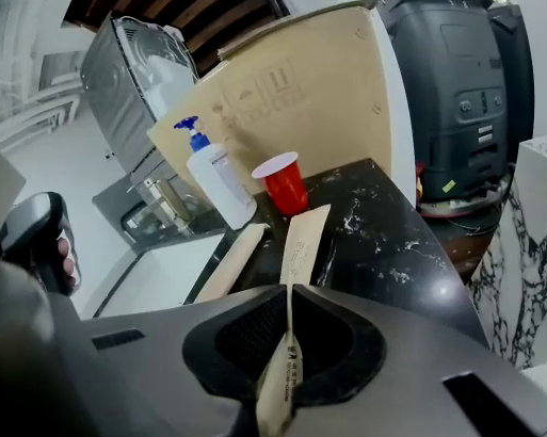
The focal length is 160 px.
Q1. From where the camera is, is point (367,208) the more distant one compared to point (259,135)?
A1. No.

Q2. How far are point (403,179) and point (292,75) from each other in cm? Reply in plain English.
A2. The estimated distance from point (292,75) to point (403,179) is 49.6 cm.

Q3. quick check: point (409,125) or point (382,233) closer to cam? Reply in plain English.
A3. Out of point (409,125) and point (382,233), closest to the camera is point (382,233).

